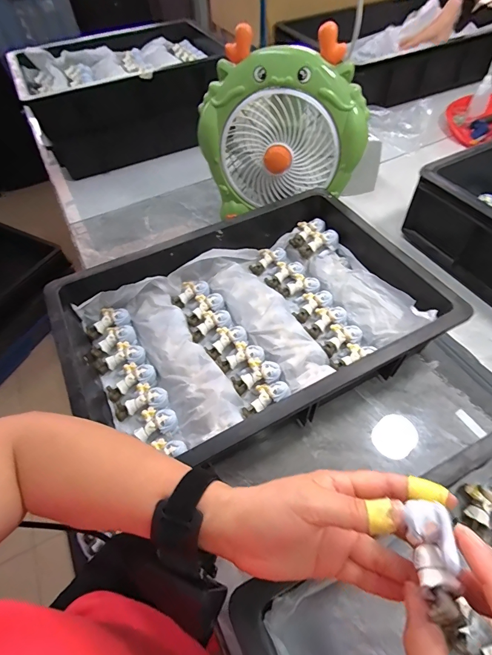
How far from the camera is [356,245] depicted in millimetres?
530

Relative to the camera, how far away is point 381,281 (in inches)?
19.41

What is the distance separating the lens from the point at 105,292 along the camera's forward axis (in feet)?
1.698

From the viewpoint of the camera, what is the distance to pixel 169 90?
785mm

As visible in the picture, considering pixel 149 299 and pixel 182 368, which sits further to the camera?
pixel 149 299

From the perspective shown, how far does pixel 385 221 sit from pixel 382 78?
482 millimetres

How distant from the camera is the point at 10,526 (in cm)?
27.4

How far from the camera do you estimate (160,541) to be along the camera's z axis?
0.240 m

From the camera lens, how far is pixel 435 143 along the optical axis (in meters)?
0.790

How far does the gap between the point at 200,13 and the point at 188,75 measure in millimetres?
591

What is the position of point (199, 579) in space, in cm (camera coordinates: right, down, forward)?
(-3.3, 17.7, 24.5)

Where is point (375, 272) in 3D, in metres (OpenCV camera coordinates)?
(0.184, -0.079, 0.496)

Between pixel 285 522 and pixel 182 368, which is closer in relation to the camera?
pixel 285 522

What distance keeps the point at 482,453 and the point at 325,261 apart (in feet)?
1.082

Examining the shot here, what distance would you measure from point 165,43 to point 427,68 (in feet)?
2.236

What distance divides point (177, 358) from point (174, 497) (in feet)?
0.748

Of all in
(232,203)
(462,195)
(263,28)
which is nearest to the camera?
(462,195)

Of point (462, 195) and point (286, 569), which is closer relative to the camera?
point (286, 569)

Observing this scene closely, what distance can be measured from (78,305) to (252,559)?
1.354ft

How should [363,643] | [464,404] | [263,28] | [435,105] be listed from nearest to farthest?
[363,643], [464,404], [435,105], [263,28]

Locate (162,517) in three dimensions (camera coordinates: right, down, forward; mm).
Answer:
(-57, 129, 237)

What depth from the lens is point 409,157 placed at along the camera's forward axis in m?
0.775

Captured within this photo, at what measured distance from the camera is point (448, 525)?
0.666 feet
